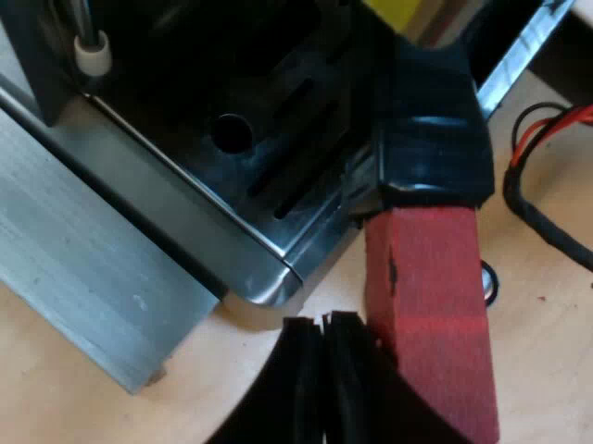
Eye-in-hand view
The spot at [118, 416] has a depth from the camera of 10.3 in.
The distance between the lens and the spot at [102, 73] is 8.6 in.
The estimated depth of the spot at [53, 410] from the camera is 10.1 in.
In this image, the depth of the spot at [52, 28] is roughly 7.7 in.
